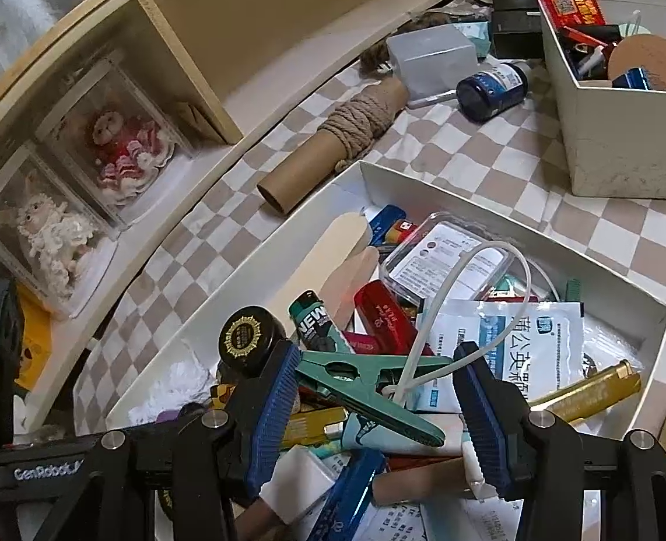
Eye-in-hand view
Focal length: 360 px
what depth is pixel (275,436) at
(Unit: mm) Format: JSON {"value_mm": 86}
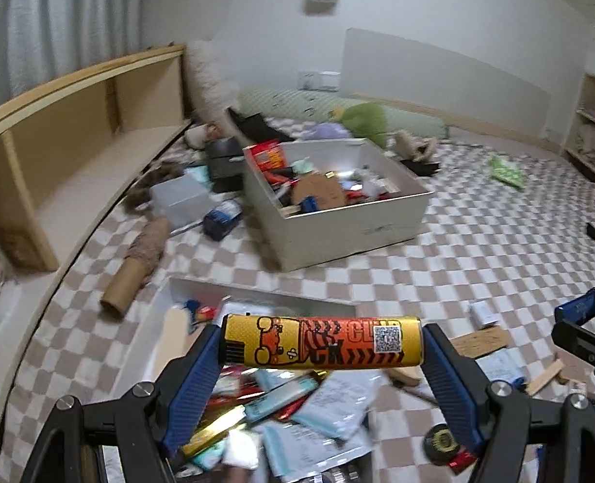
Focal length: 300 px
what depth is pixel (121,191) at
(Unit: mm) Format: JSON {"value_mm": 584}
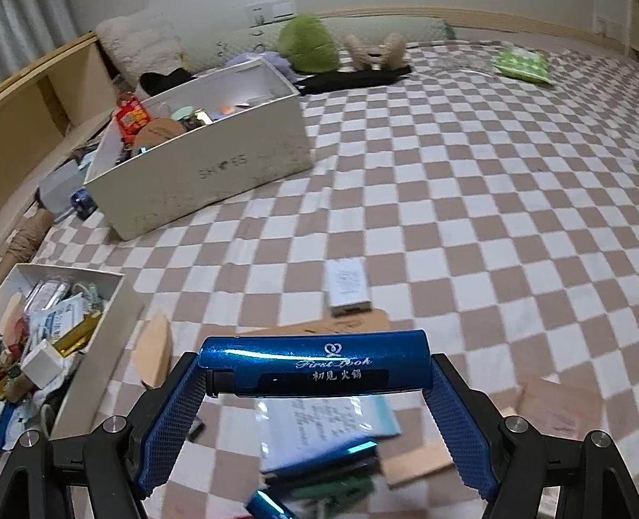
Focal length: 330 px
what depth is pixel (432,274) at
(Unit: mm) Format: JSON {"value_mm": 290}
